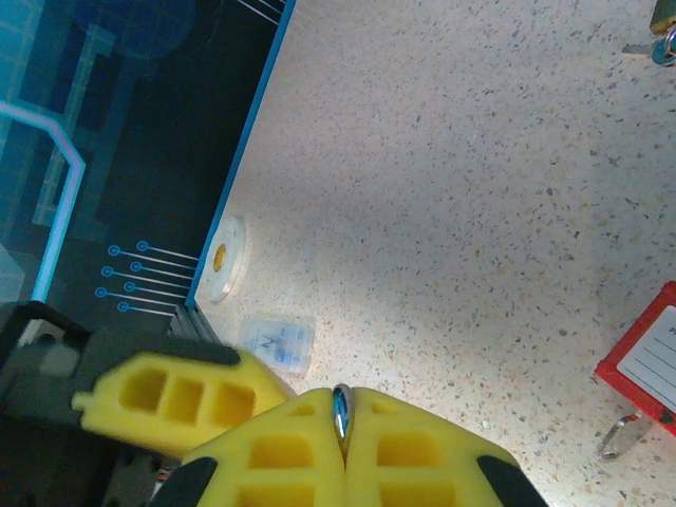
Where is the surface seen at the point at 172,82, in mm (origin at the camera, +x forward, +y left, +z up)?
(645, 262, 275)

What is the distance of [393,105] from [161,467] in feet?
1.025

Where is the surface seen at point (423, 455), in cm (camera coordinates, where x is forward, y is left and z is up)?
(7.2, -1.5, -3.5)

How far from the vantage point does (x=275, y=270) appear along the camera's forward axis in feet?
1.503

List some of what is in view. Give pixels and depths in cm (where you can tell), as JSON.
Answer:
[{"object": "clear plastic bag", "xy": [277, 343]}, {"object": "white disc", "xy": [222, 259], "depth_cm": 57.8}]

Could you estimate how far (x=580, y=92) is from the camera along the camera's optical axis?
0.218 m

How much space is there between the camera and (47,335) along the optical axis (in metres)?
0.124

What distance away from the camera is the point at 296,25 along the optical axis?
604 millimetres

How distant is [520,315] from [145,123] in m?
0.631

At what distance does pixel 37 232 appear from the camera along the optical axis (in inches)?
23.89

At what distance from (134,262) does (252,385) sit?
0.664 metres

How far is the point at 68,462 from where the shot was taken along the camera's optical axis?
114mm

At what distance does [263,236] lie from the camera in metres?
0.506

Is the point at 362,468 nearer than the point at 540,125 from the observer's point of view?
Yes

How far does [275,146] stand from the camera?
551mm

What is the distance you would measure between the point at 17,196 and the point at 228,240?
311 mm

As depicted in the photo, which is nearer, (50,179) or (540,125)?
(540,125)

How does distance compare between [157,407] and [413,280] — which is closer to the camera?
[157,407]
